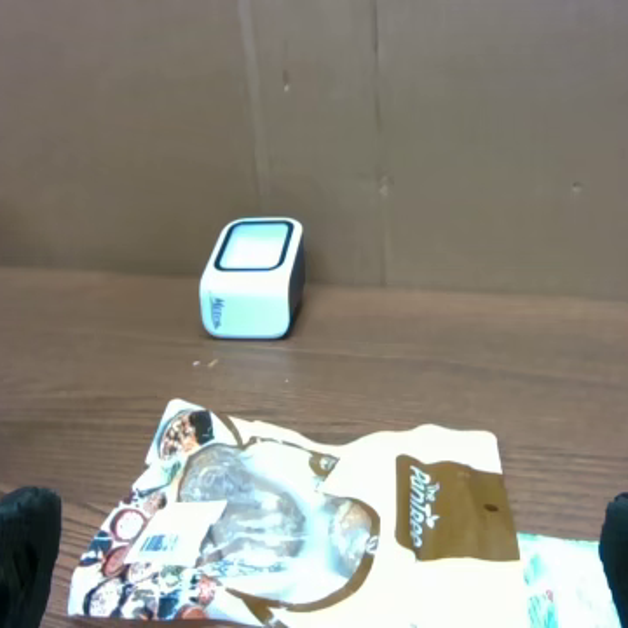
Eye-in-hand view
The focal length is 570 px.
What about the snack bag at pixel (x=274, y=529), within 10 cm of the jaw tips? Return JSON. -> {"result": false}
